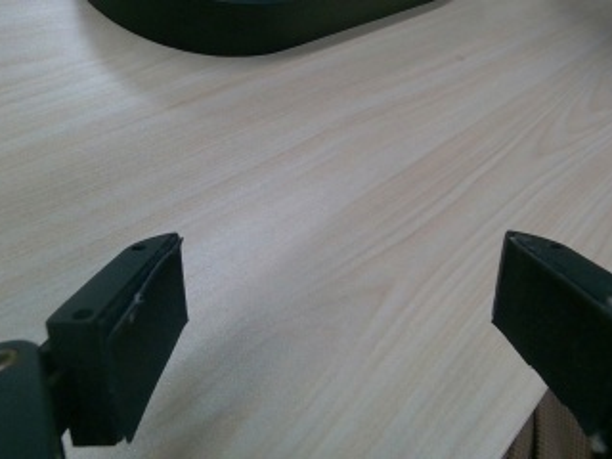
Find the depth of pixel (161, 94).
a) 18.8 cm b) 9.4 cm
a
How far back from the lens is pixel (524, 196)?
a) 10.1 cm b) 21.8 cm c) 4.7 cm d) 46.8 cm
b
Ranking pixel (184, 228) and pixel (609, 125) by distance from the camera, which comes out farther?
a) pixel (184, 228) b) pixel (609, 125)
b
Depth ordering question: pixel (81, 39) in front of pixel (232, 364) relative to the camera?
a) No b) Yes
a
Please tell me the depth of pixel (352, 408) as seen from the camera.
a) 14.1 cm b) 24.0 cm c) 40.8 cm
a
